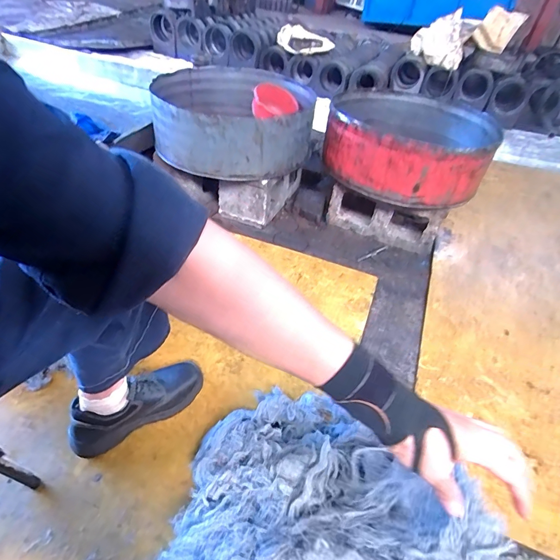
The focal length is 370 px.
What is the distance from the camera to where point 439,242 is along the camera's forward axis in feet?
4.26

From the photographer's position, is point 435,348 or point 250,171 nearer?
point 435,348

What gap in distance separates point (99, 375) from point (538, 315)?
3.731ft

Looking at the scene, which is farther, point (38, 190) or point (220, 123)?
point (220, 123)

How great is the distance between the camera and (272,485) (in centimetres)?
55.9

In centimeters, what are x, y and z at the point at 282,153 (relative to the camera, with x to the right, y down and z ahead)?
(0.7, -42.8, 125.5)

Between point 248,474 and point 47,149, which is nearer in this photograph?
point 47,149

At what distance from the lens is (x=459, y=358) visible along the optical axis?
93.0cm

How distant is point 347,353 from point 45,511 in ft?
2.13

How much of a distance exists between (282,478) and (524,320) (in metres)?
0.86

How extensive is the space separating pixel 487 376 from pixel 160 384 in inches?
30.14

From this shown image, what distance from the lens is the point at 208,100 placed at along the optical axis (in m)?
1.49

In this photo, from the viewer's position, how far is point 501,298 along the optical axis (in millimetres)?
1054

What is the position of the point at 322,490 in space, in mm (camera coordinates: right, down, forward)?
(62, 310, 544)

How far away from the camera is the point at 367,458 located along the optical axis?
51.1 centimetres

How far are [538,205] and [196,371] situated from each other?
4.843 feet

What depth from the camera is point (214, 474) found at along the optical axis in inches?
24.31

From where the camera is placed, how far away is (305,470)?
562mm

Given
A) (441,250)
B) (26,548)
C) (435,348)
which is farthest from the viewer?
(441,250)

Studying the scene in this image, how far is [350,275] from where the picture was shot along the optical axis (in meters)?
1.16

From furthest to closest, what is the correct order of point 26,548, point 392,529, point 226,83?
1. point 226,83
2. point 26,548
3. point 392,529

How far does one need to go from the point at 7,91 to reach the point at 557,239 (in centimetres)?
165.1

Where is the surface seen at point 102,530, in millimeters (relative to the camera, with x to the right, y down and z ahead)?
(-293, 414, 613)
